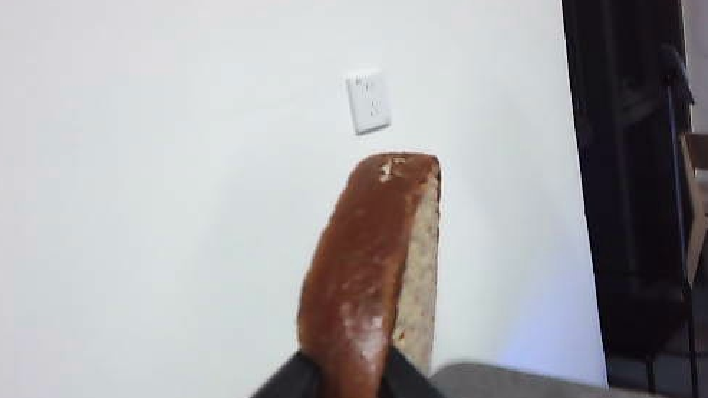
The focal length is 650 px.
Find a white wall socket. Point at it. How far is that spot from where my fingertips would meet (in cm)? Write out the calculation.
Where the fingertips would meet: pixel (346, 356), depth ≈ 13.3 cm
White wall socket: pixel (368, 101), depth ≈ 103.8 cm
Ahead = object depth − fingertip depth = 103.8 − 13.3 = 90.5 cm
Right of the fingertips ≈ 3.5 cm
Down from the fingertips ≈ -22.4 cm
Total distance = √(ahead² + right² + down²) = √(90.5² + 3.5² + (-22.4)²) = 93.3 cm
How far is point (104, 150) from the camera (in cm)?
73.1
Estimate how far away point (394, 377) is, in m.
0.109
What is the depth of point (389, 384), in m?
0.107
